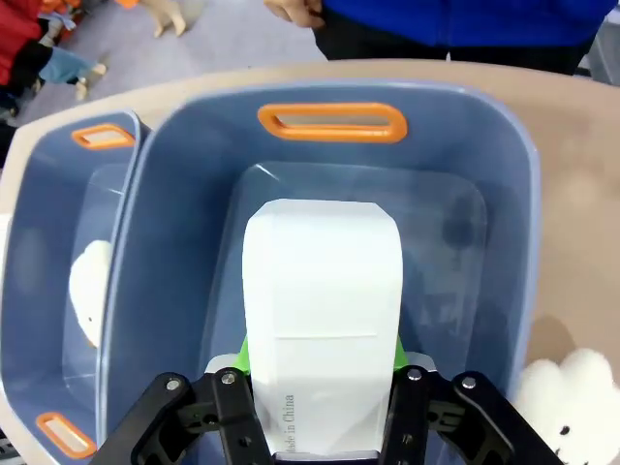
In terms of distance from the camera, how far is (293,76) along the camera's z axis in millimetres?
277

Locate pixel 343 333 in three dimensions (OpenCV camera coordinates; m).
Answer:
(0.010, 0.028, 0.100)

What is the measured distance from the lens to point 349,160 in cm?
22.6

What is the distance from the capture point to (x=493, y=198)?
179mm

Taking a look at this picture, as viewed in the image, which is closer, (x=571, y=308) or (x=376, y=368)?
(x=376, y=368)

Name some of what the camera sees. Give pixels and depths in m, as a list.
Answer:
- basket [465, 241]: 0.200 m

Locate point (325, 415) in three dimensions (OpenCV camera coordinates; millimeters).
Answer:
(5, 56, 103)

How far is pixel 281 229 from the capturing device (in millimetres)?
101

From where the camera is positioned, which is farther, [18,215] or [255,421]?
[18,215]

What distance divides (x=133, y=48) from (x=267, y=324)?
254.9cm

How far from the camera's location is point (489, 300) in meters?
0.160

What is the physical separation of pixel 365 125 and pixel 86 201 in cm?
32.3

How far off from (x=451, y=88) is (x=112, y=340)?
0.217m

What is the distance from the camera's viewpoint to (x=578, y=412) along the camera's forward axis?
126 millimetres

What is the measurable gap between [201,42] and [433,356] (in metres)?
1.986

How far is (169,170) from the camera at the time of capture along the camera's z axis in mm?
202

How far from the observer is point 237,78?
0.300m
